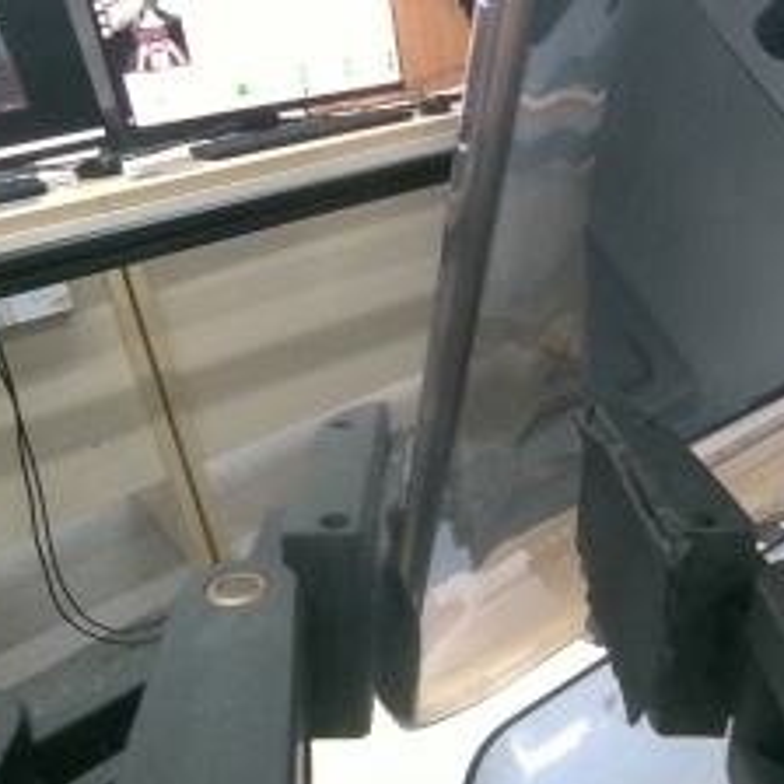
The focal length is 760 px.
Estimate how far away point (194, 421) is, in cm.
135.6
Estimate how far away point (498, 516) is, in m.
0.10
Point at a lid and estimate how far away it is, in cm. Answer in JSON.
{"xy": [775, 204], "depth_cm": 12.9}
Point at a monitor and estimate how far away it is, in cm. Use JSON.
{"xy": [204, 64], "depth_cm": 143.6}
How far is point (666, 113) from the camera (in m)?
0.09
